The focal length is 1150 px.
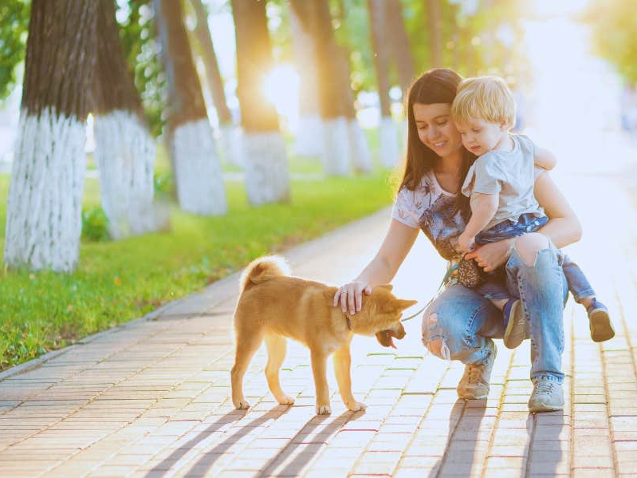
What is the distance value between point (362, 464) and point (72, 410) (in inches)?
73.3

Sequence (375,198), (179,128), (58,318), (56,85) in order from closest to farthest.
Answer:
(58,318)
(56,85)
(179,128)
(375,198)

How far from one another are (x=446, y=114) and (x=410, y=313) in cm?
378

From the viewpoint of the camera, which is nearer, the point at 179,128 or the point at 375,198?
the point at 179,128

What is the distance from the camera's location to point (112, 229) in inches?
578

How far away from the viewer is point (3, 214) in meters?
17.6

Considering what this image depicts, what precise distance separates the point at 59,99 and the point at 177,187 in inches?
310

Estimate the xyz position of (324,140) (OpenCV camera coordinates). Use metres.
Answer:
(0.16, -2.41, 28.30)

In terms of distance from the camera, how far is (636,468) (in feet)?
14.9

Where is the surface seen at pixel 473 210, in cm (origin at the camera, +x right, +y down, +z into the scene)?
(71, -13, 530)

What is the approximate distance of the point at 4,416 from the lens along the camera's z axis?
5.84 meters

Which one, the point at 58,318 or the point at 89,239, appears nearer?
the point at 58,318

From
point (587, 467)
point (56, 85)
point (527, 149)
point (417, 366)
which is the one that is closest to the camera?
point (587, 467)

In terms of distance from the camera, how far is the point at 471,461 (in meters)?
4.73

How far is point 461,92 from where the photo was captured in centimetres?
516

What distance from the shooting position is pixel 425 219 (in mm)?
5747

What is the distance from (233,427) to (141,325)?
330cm

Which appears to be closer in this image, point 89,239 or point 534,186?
point 534,186

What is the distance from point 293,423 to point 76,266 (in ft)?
19.4

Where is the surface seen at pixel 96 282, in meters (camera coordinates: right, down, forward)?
(-1.95, 0.39, 10.14)

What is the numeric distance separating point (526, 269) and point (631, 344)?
224cm

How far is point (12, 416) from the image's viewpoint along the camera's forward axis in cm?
584

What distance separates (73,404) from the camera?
6.08 m
